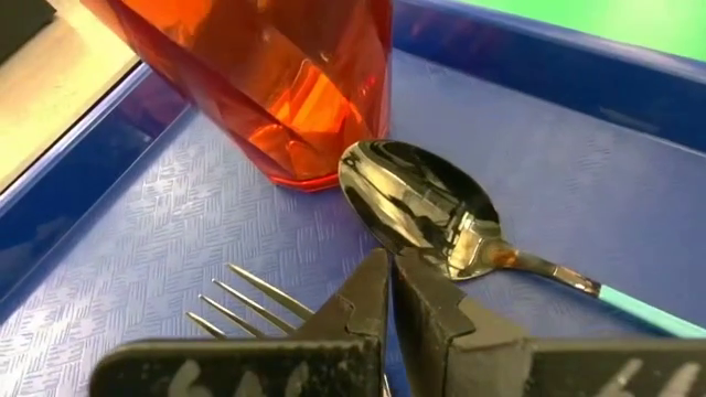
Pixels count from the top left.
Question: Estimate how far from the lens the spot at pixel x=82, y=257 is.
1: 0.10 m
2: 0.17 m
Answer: 2

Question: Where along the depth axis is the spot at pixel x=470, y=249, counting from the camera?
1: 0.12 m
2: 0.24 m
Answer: 1

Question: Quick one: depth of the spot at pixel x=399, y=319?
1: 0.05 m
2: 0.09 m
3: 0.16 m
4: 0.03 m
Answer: 2

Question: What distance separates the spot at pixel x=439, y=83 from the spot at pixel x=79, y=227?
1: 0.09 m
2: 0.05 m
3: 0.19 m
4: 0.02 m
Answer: 3

